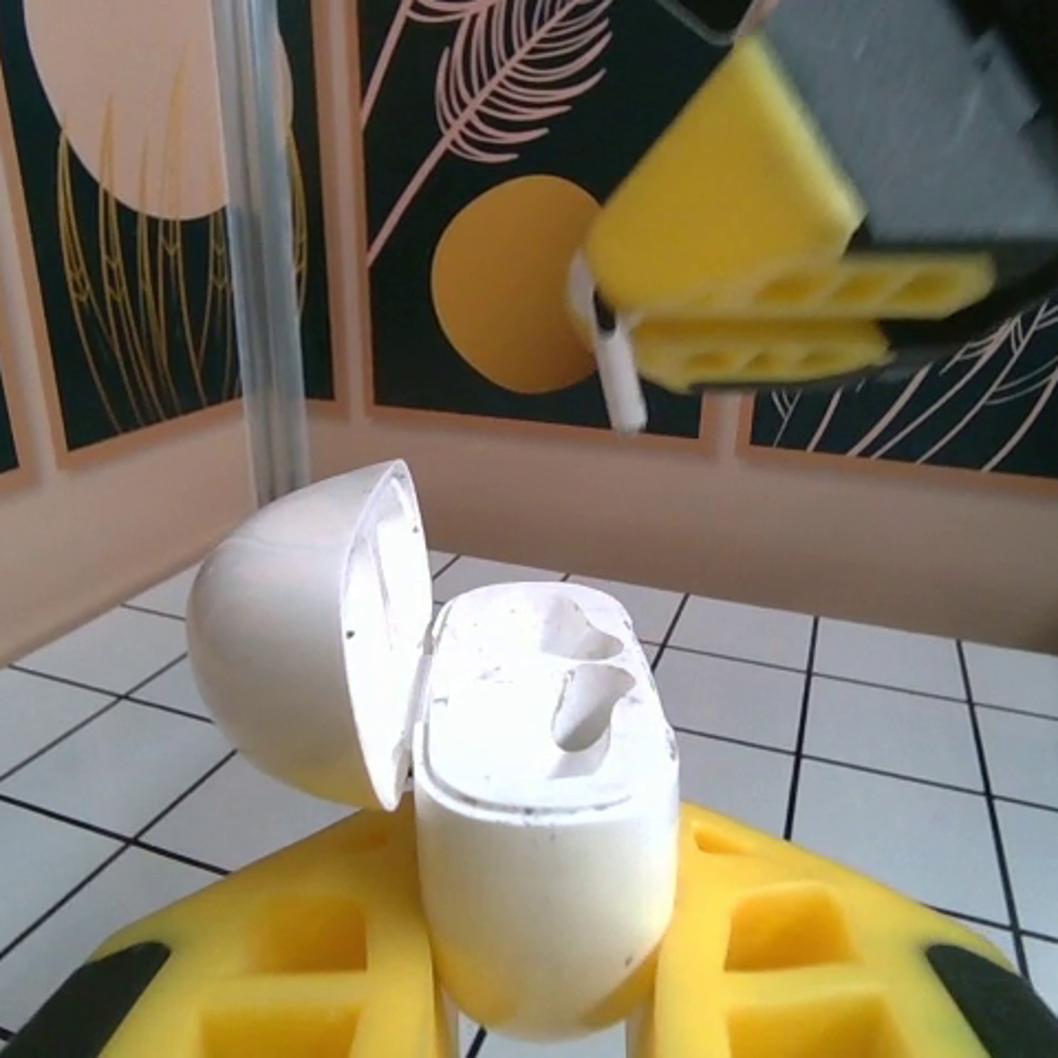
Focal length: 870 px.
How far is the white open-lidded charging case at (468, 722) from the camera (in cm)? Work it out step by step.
Real size ≈ 4.5 cm
Endpoints: (279, 501), (656, 942)
Apparent size = sqrt((656 - 279)^2 + (942 - 501)^2) = 580 px
Depth = focal length * real size / apparent size = 870 * 4.5 / 580 = 6.8 cm
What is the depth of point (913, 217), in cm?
12.1
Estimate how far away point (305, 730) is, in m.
0.064
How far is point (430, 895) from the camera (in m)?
0.063
